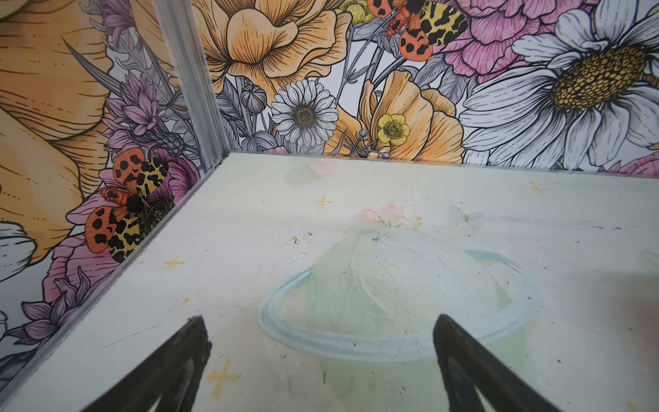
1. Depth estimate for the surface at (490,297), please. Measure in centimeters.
around 22.8 centimeters
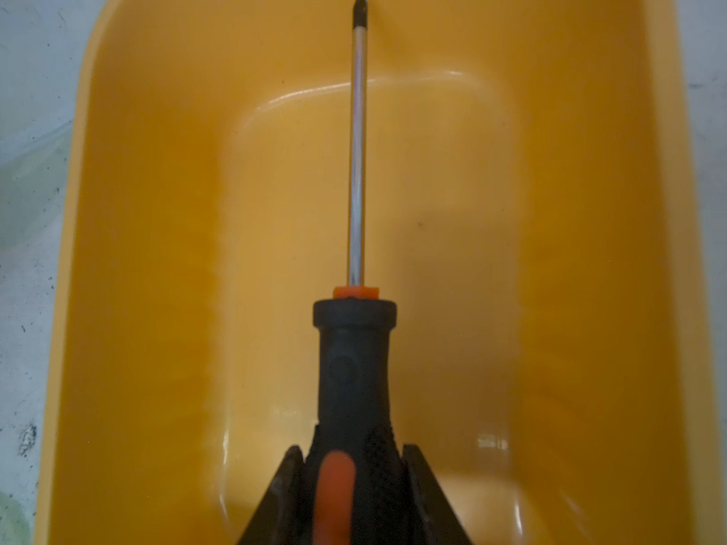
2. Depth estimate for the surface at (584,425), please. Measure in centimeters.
around 9.3 centimeters
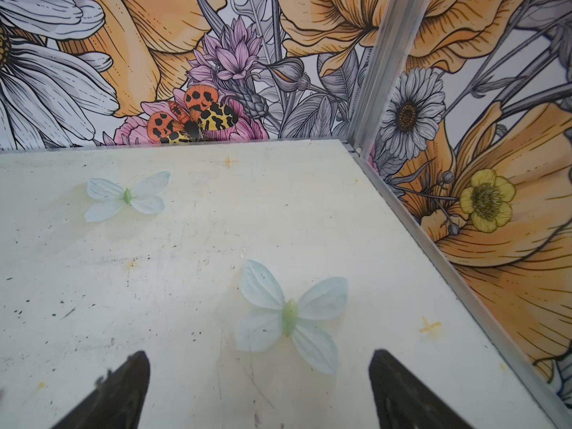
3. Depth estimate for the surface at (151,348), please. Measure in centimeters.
around 17.4 centimeters
